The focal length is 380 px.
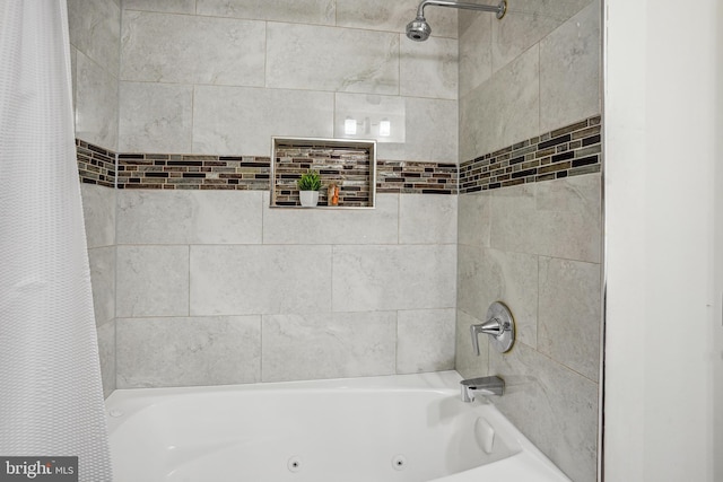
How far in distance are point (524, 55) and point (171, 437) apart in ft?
6.33

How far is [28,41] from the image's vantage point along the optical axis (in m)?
0.77

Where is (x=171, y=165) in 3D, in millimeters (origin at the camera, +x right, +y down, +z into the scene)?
(-808, -321, 1607)

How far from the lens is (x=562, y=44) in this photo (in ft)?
3.56

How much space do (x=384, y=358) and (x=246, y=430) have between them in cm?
66

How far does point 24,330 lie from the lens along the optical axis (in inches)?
29.3

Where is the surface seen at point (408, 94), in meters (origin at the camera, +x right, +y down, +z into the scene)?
(0.22, -0.68, 1.76)

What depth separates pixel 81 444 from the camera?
80 cm

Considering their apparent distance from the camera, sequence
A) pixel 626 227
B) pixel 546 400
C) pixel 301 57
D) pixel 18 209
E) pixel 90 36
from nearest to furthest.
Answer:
1. pixel 18 209
2. pixel 626 227
3. pixel 546 400
4. pixel 90 36
5. pixel 301 57

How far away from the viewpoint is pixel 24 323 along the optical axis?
2.45 ft

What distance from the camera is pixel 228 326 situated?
5.41 ft

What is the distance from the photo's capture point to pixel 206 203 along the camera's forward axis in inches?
64.0

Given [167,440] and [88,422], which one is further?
[167,440]

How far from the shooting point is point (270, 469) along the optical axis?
5.03 ft

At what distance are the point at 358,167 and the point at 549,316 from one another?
1.05m

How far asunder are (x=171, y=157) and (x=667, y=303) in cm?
176

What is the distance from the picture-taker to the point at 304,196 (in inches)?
64.7

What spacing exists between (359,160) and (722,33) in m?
1.25

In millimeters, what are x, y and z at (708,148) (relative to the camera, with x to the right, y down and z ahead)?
(826, -220, 900)

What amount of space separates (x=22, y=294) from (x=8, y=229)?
128mm

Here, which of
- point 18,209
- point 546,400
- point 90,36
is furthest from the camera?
point 90,36

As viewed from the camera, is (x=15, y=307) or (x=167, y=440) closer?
(x=15, y=307)

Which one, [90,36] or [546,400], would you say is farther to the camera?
[90,36]
